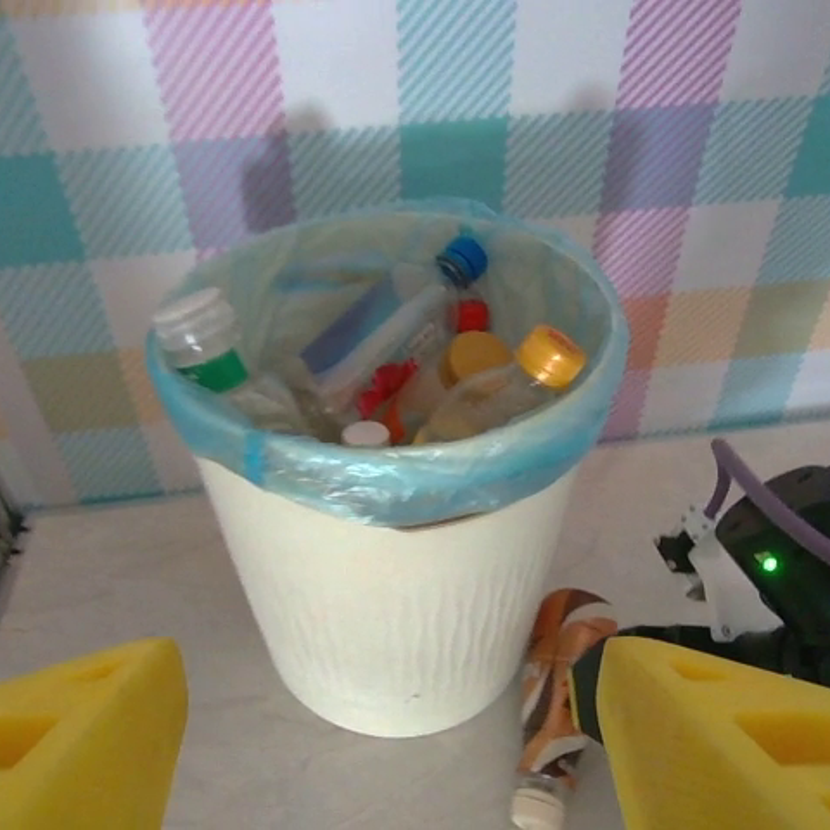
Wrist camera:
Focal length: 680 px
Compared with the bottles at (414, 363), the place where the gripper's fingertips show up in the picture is lower.
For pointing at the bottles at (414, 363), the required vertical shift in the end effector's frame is down.
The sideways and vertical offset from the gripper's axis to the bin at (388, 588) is 0.1 centimeters to the right and 16.8 centimeters down.
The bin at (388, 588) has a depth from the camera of 36.1 centimeters.
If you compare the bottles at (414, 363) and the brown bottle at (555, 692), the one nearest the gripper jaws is the bottles.
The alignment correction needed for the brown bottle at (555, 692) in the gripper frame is 11.6 centimeters to the right and 30.1 centimeters down.
